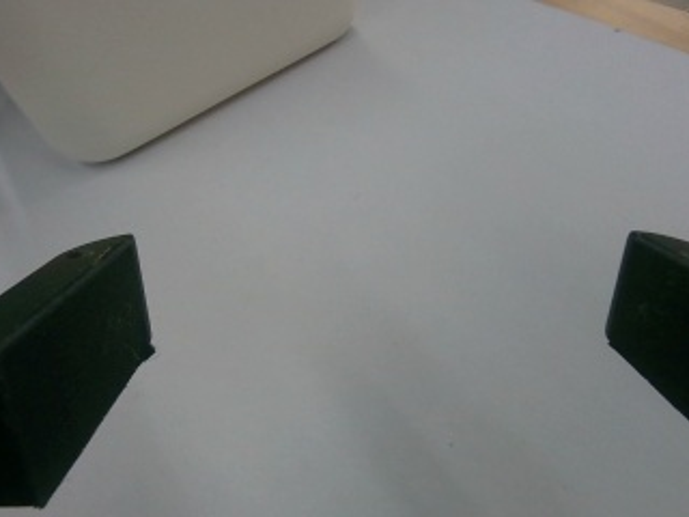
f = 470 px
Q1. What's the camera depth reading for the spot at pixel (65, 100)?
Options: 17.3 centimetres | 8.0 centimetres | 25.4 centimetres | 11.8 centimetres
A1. 25.4 centimetres

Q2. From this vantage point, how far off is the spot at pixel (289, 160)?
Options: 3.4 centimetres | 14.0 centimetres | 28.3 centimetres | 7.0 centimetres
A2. 28.3 centimetres

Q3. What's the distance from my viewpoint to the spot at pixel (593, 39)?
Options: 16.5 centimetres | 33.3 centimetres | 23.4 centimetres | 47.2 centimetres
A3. 33.3 centimetres

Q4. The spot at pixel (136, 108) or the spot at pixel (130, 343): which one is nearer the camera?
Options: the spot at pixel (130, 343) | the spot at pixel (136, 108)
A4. the spot at pixel (130, 343)

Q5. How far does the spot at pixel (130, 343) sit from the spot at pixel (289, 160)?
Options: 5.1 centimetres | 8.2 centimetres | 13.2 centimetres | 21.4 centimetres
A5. 21.4 centimetres

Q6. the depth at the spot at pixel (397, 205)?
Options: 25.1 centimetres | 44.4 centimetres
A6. 25.1 centimetres

